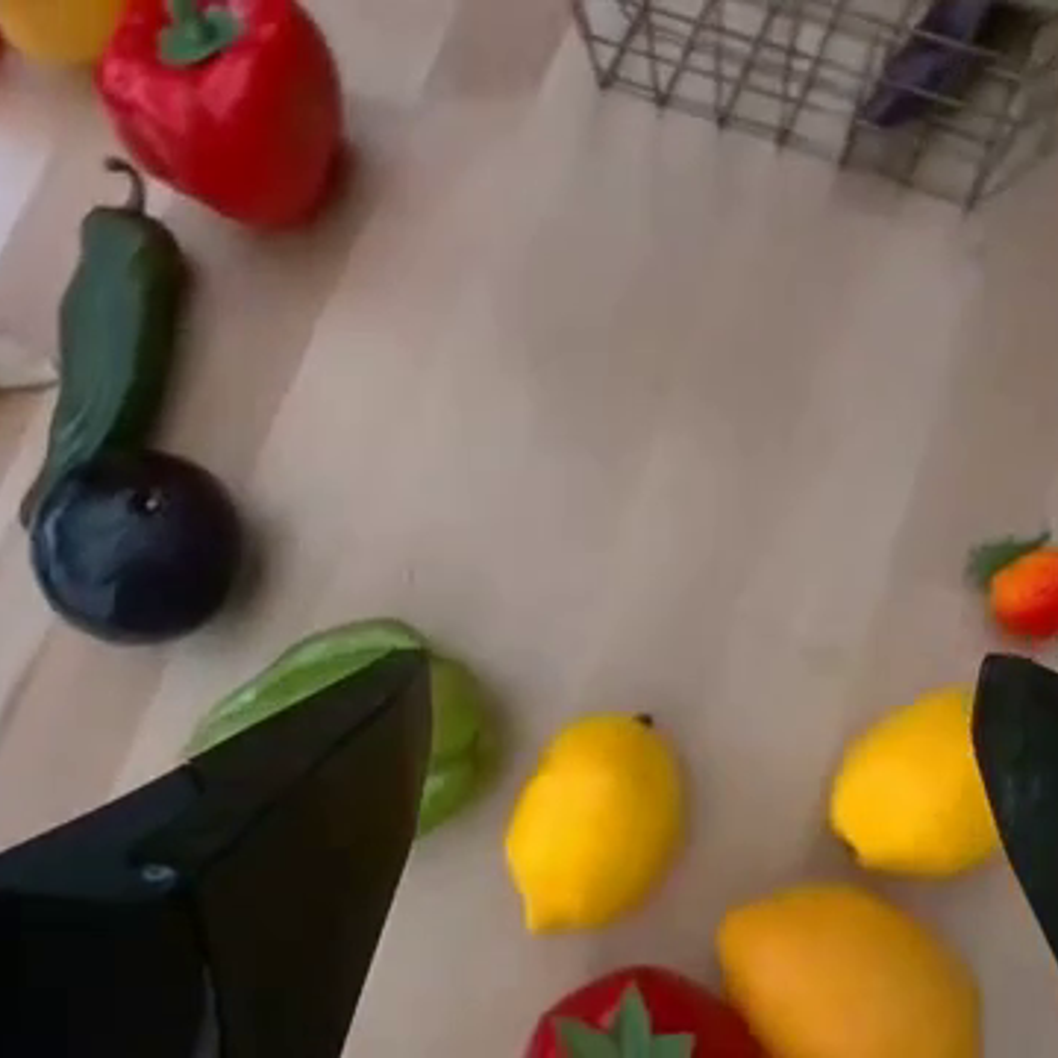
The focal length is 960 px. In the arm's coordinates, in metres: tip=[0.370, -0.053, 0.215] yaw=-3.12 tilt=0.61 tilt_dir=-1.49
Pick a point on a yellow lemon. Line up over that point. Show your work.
Yellow lemon: at (595, 833)
Where the gripper would land: (654, 762)
Error right in the picture ≈ -0.017 m
Error up in the picture ≈ -0.020 m
Picture right, in the arm's axes = (cos(yaw), sin(yaw)) = (cos(-3.12), sin(-3.12)) = (-1.000, -0.022)
Picture up, in the arm's axes = (-sin(yaw), cos(yaw)) = (0.022, -1.000)
Move = error right · picture right + error up · picture up = -0.017 · (-1.000, -0.022) + (-0.020) · (0.022, -1.000) = (0.017, 0.020) m
Goal = tip + move = (0.370, -0.053) + (0.017, 0.020) = (0.387, -0.033) m
Distance to move = √(0.017² + 0.020²) = 0.026 m
Lined up already (within 0.02 m)? 0.026 ≥ 0.02, so no
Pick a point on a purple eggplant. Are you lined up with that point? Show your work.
Purple eggplant: at (927, 72)
Where the gripper would land: (654, 762)
Error right in the picture ≈ 0.103 m
Error up in the picture ≈ 0.244 m
Picture right, in the arm's axes = (cos(yaw), sin(yaw)) = (cos(-3.12), sin(-3.12)) = (-1.000, -0.022)
Picture up, in the arm's axes = (-sin(yaw), cos(yaw)) = (0.022, -1.000)
Move = error right · picture right + error up · picture up = 0.103 · (-1.000, -0.022) + 0.244 · (0.022, -1.000) = (-0.098, -0.246) m
Goal = tip + move = (0.370, -0.053) + (-0.098, -0.246) = (0.272, -0.299) m
Distance to move = √((-0.098)² + (-0.246)²) = 0.265 m
Lined up (within 0.02 m)? 0.265 ≥ 0.02, so no
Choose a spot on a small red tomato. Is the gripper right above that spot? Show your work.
Small red tomato: at (639, 1012)
Where the gripper would land: (654, 762)
Error right in the picture ≈ -0.005 m
Error up in the picture ≈ -0.066 m
Picture right, in the arm's axes = (cos(yaw), sin(yaw)) = (cos(-3.12), sin(-3.12)) = (-1.000, -0.022)
Picture up, in the arm's axes = (-sin(yaw), cos(yaw)) = (0.022, -1.000)
Move = error right · picture right + error up · picture up = -0.005 · (-1.000, -0.022) + (-0.066) · (0.022, -1.000) = (0.004, 0.066) m
Goal = tip + move = (0.370, -0.053) + (0.004, 0.066) = (0.374, 0.013) m
Distance to move = √(0.004² + 0.066²) = 0.066 m
Lined up (within 0.02 m)? 0.066 ≥ 0.02, so no
